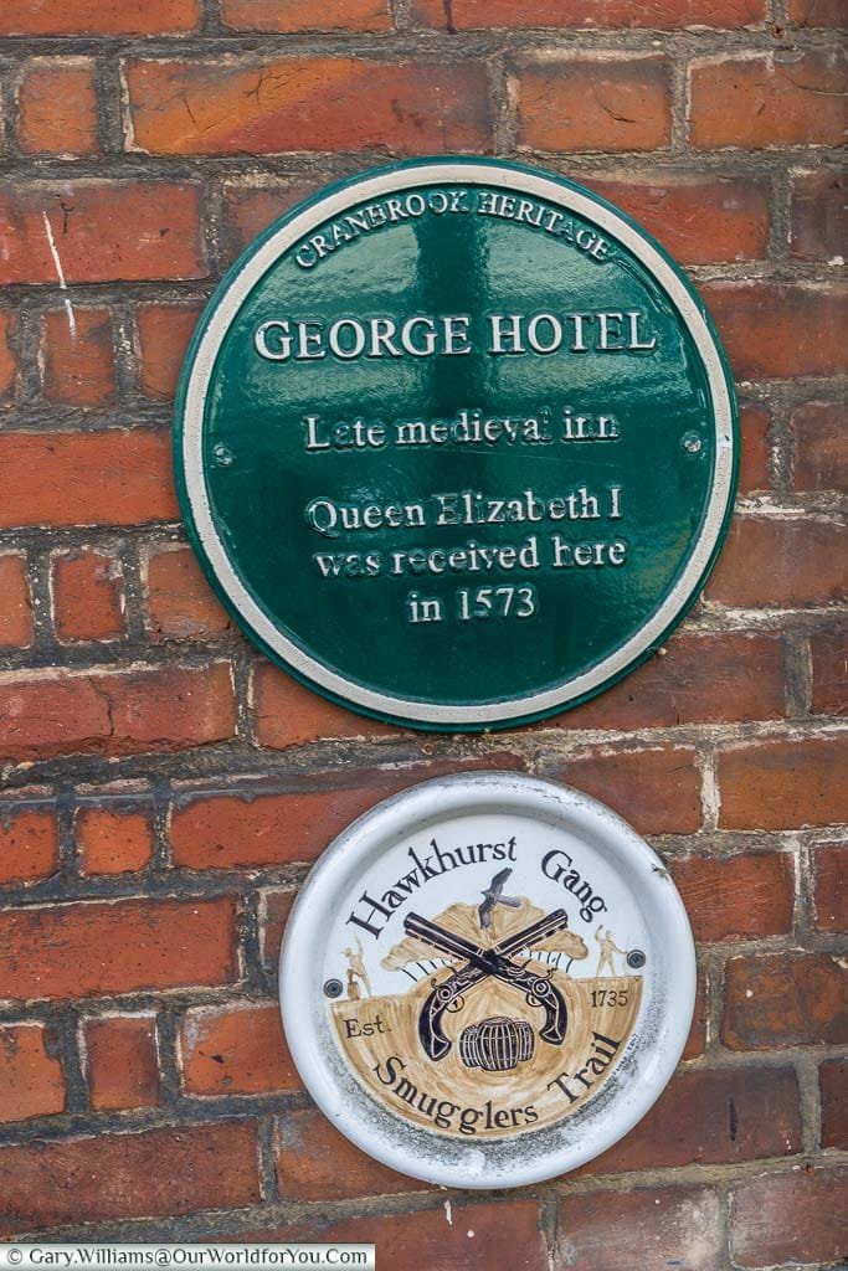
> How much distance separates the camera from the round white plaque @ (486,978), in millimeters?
1150 mm
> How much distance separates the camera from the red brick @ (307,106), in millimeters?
1107 mm
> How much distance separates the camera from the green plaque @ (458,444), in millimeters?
1118 mm
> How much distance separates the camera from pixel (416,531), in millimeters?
1120 mm
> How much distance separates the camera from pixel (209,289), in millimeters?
1113 mm
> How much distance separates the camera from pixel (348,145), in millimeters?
1110 mm
